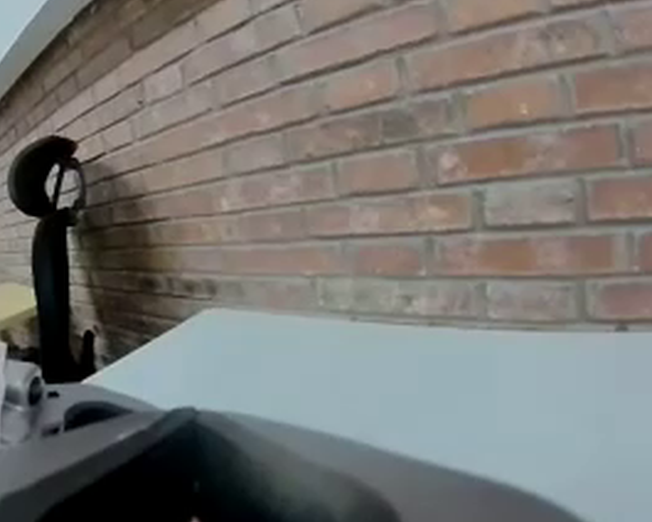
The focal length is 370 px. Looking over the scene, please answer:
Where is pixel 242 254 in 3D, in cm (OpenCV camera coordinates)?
(-14.2, -1.0, 62.7)

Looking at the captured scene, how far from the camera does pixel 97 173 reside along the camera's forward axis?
0.739 m

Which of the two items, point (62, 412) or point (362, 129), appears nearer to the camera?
point (62, 412)

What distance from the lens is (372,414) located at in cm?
37.3

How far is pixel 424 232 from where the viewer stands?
0.486 metres

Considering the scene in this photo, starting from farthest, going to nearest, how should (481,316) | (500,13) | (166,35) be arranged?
(166,35)
(481,316)
(500,13)

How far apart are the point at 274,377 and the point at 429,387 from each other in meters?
0.182

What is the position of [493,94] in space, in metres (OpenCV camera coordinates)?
(0.196, -0.181, 0.401)

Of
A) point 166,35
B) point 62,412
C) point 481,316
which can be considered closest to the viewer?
point 62,412

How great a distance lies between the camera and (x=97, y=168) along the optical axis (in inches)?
28.87

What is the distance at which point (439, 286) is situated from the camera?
1.640ft

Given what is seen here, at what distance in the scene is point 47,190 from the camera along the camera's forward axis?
64.3 centimetres

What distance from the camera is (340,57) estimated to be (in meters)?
0.454

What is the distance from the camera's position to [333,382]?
1.424ft

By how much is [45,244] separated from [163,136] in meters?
0.294

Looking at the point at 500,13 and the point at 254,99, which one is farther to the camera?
the point at 254,99

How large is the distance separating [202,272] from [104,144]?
1.251 feet

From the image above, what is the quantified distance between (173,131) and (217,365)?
0.419 m

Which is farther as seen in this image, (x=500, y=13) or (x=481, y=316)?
(x=481, y=316)

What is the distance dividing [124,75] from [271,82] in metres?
0.356

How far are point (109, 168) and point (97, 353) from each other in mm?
618

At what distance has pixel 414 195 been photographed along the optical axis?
47.8cm

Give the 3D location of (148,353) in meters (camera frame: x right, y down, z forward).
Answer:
(-0.271, 0.151, 0.532)
